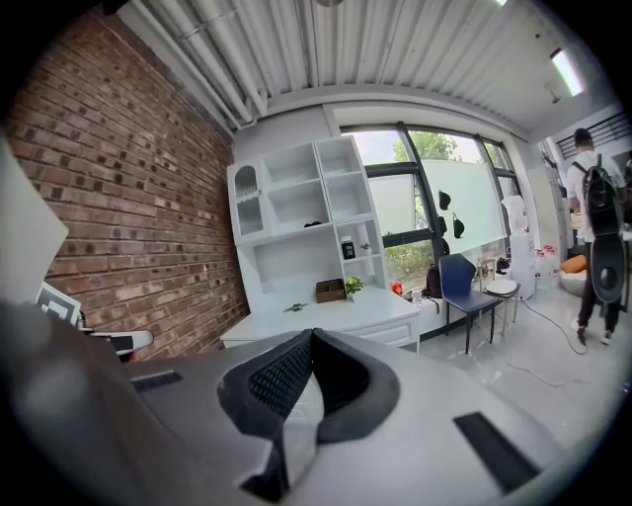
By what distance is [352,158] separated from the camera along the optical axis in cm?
98.8

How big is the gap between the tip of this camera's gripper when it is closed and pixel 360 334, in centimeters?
59.0

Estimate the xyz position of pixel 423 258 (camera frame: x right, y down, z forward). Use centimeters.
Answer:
(127.3, 4.0, 153.9)

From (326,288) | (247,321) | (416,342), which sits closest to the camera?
(416,342)

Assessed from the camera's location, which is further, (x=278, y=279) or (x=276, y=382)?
(x=278, y=279)

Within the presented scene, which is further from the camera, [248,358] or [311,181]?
[311,181]

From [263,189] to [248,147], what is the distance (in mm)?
811

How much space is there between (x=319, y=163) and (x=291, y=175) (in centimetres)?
32.8

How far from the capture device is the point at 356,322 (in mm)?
607

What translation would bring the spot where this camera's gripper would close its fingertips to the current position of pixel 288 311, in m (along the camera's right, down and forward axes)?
(-0.163, 0.311, 0.807)

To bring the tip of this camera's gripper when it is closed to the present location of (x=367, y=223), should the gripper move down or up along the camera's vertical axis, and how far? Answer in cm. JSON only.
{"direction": "up", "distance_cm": 27.9}

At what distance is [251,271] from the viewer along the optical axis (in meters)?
1.10

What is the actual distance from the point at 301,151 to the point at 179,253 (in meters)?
1.04

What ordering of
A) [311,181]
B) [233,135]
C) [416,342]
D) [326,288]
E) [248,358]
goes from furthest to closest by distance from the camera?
[233,135], [326,288], [311,181], [416,342], [248,358]

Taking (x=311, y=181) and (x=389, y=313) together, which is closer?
(x=389, y=313)

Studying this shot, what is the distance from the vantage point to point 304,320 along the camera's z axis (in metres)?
0.74

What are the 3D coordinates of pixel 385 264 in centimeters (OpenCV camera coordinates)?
(45.0, 6.0, 90.3)

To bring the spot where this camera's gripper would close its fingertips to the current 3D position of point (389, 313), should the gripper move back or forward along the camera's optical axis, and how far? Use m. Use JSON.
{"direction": "forward", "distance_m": 0.500}

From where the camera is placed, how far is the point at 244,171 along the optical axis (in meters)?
0.96

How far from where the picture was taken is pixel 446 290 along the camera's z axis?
1.14 m

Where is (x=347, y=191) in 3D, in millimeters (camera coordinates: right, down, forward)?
(258, -520, 1144)

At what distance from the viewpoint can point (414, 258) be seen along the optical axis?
154.9 cm

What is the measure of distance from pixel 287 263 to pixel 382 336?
3.061 ft

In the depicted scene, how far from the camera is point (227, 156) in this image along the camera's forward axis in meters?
1.14

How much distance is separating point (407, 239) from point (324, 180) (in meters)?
1.13

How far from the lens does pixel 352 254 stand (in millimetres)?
962

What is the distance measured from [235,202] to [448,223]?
7.493 feet
